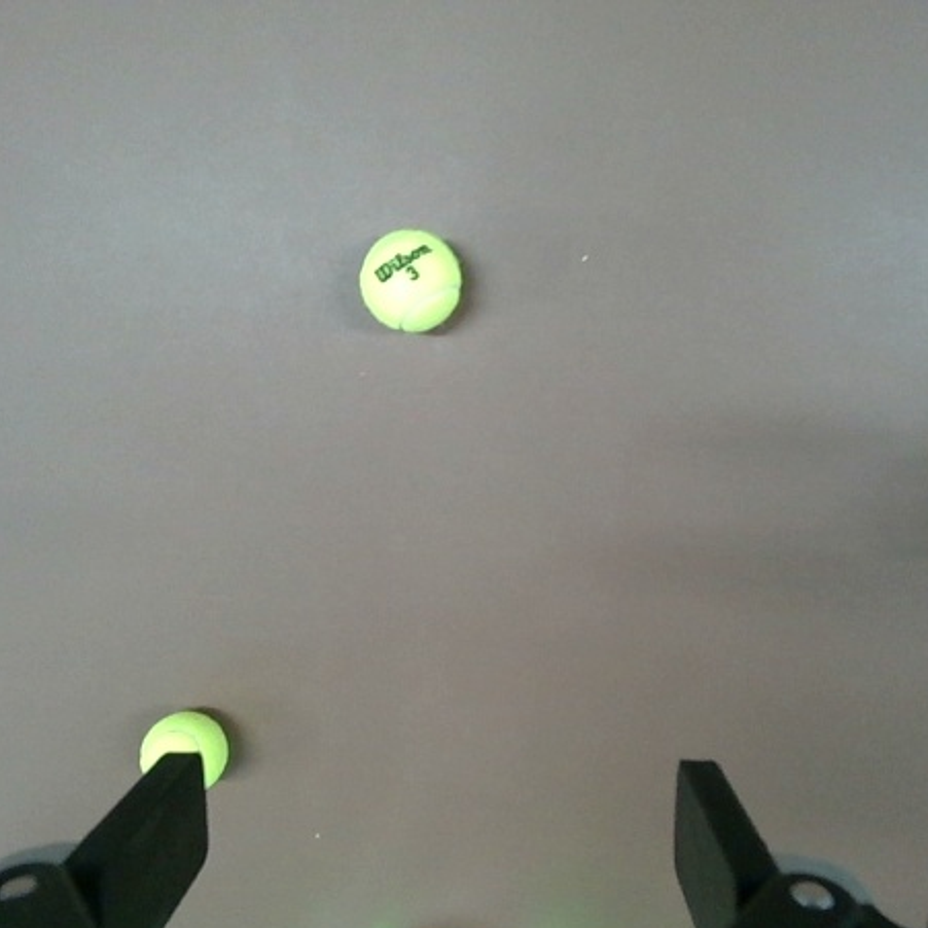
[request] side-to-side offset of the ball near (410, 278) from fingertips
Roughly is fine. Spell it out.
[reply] two inches left
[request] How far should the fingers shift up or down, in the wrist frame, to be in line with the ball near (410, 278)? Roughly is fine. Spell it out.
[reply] seven inches up
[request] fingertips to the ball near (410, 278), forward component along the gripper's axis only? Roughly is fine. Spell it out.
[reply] fifteen inches
